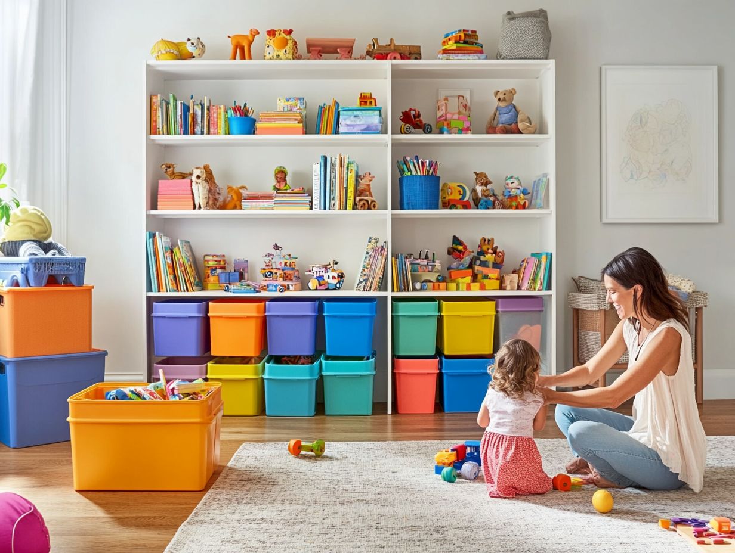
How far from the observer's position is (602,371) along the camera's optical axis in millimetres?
2375

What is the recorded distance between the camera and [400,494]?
224cm

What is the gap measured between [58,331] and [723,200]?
3.78 meters

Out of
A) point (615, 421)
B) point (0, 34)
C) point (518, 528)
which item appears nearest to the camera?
point (518, 528)

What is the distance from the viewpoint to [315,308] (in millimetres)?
3510

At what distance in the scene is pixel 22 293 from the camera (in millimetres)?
2934

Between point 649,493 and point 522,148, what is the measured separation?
2256 mm

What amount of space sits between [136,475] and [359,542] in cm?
92

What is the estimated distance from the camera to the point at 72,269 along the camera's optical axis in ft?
10.2

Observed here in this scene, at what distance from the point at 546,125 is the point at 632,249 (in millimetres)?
1658

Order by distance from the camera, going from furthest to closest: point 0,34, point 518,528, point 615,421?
point 0,34 > point 615,421 > point 518,528

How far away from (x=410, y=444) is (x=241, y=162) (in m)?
1.99

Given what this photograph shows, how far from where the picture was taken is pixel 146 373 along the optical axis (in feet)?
11.7

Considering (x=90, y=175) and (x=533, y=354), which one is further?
(x=90, y=175)

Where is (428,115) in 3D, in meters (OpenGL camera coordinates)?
(0.36, 0.96, -3.87)

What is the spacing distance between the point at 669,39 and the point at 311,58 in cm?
215

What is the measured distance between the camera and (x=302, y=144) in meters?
3.83

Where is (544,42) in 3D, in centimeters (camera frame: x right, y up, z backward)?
(97, 129, -356)

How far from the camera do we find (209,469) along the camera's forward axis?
2.42 meters

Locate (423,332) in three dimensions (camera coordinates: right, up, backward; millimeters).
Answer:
(305, -308, -3539)

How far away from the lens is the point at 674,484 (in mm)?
2234

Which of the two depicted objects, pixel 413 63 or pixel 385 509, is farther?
pixel 413 63
